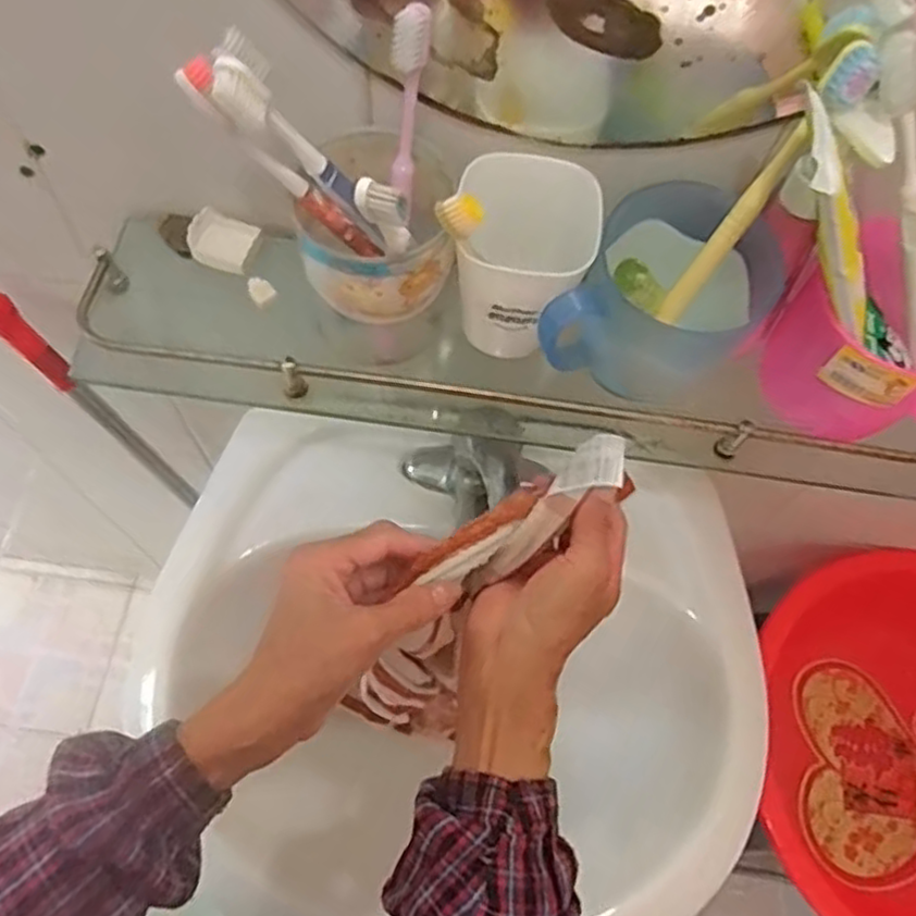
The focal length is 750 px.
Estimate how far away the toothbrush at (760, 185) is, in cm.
35.3
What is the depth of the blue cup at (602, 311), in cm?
38.4
